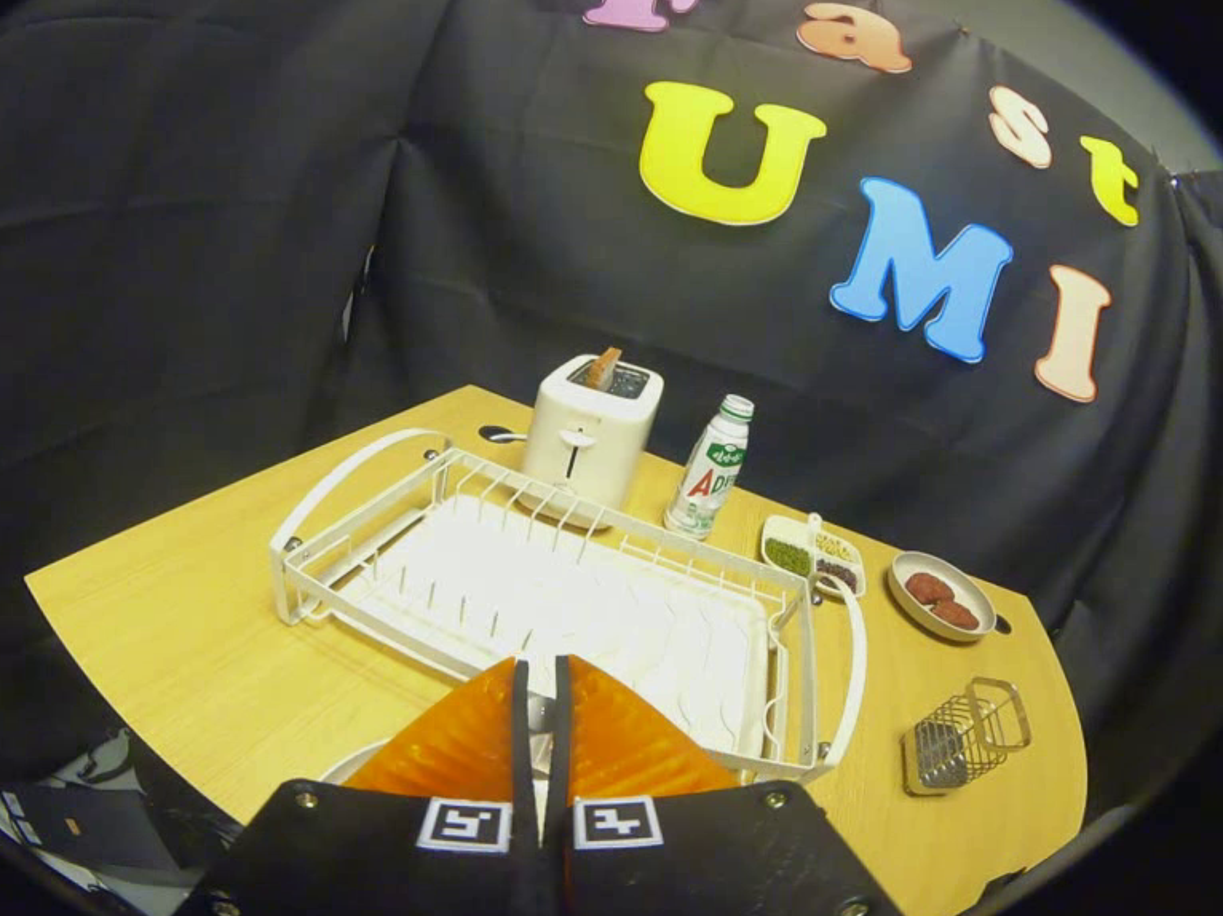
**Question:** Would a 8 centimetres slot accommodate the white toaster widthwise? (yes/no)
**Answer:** No.

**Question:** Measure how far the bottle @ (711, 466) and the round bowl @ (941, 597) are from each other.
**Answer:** Approx. 43.4 centimetres.

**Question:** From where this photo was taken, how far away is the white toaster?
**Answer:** Approx. 50.9 centimetres.

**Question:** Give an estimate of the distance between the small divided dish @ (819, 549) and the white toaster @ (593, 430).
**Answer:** Approx. 38.5 centimetres.

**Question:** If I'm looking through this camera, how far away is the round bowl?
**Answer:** Approx. 56.0 centimetres.

